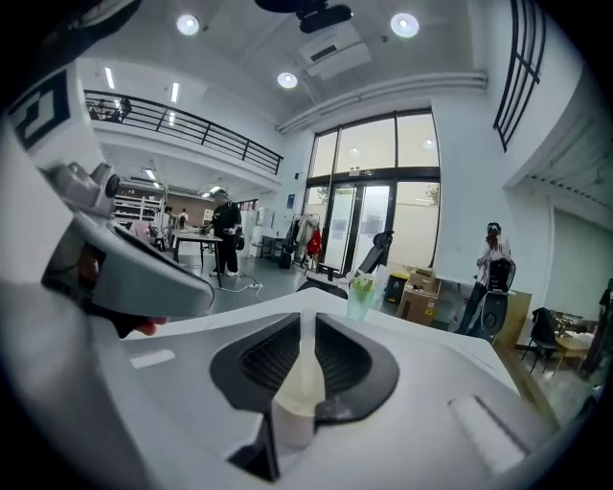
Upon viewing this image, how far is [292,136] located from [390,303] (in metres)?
5.865

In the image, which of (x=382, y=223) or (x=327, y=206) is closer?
(x=382, y=223)

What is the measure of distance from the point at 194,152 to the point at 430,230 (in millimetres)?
5508

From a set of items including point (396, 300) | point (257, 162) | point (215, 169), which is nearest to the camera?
point (396, 300)

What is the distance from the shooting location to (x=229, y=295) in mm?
1791

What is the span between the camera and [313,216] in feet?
11.980

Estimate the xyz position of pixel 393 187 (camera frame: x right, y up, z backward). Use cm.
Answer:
(180.5, 118.6, -271.1)

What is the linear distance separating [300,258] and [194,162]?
12.709 ft

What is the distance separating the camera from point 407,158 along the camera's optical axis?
8.082 feet

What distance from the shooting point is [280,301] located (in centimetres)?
46.6

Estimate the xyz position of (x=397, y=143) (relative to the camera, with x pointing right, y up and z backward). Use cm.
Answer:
(200.8, 226.0, -258.7)

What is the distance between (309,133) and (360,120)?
5.475ft

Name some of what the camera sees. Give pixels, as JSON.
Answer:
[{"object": "cream strip", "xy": [305, 370]}]

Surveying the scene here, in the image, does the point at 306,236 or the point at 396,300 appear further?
the point at 306,236

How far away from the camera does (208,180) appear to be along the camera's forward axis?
4436 millimetres

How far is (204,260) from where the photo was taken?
2.935 metres

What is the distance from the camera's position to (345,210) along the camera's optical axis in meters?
3.480

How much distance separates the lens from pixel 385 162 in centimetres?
280.4
